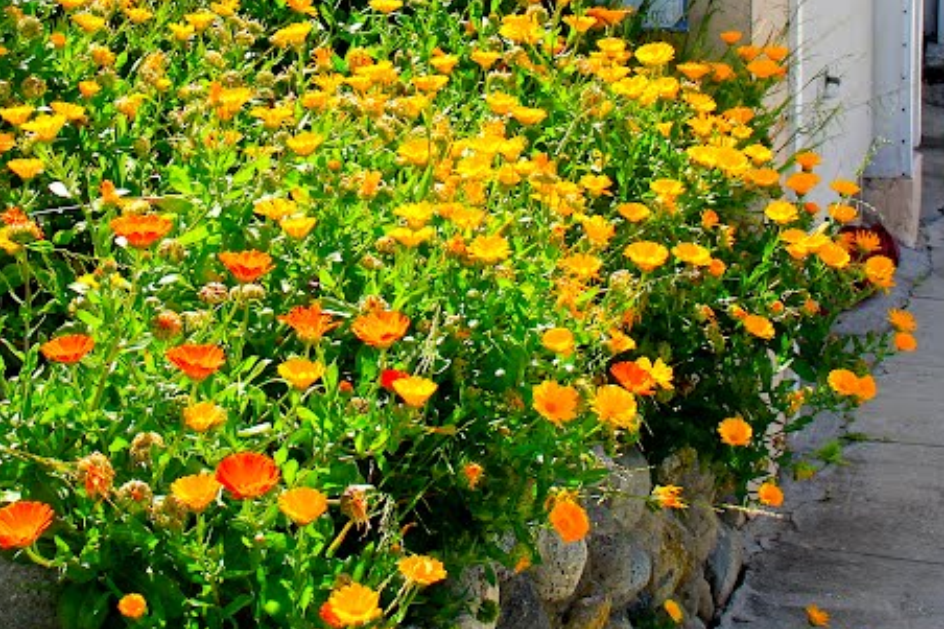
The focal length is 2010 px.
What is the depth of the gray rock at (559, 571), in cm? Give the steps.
Endpoints: (575, 542), (552, 607)
Actual size ≈ 12.6 cm
Size in pixels = sqrt((575 - 552)^2 + (607 - 542)^2) = 69 px
Depth = focal length * actual size / size in pixels = 2010 * 12.6 / 69 = 367.0 cm
